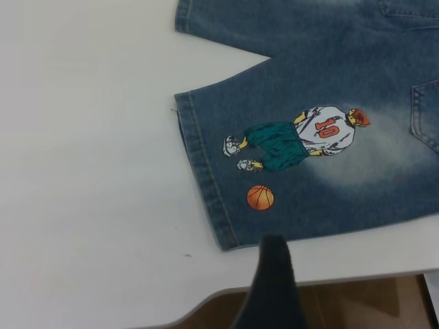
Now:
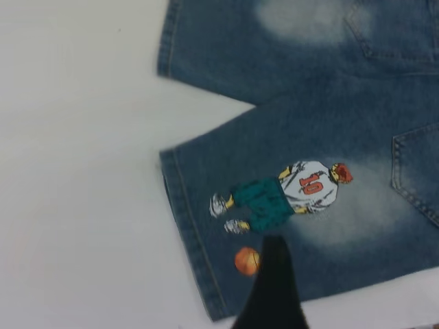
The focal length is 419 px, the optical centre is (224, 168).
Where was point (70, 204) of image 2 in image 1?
[85, 141]
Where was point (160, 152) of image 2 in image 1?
[175, 95]
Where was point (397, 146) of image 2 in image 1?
[416, 95]
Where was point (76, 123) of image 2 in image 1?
[96, 71]
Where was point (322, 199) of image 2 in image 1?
[338, 142]
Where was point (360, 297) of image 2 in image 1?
[377, 237]
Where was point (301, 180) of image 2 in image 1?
[317, 124]
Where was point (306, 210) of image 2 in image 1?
[322, 153]
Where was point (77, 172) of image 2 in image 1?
[95, 113]
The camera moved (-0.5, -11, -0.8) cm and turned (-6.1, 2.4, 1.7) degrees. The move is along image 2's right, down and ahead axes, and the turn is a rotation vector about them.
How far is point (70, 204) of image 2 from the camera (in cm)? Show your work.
Same point in image 1: (85, 141)
Lens distortion: small
Corrected for the turn = (85, 141) rotated by (6.1, -2.4, -1.7) degrees = (62, 100)
Disparity in y = 100 - 204 = -104 px
Pixels from centre = 100 - 168 = -68 px
Depth = (focal length · move down - pixels from centre · move ahead) / disparity = (419 · (-11) - (-68) · (-0.8)) / (-104) = (-4609 - 54.4) / (-104) = -4663.4 / (-104) = 44.8 cm
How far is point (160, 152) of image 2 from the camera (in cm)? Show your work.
Same point in image 1: (175, 95)
Lens distortion: small
Corrected for the turn = (175, 95) rotated by (6.1, -2.4, -1.7) degrees = (153, 49)
Disparity in y = 49 - 152 = -103 px
Pixels from centre = 49 - 168 = -119 px
Depth = (focal length · move down - pixels from centre · move ahead) / disparity = (419 · (-11) - (-119) · (-0.8)) / (-103) = (-4609 - 95.2) / (-103) = -4704.2 / (-103) = 45.7 cm
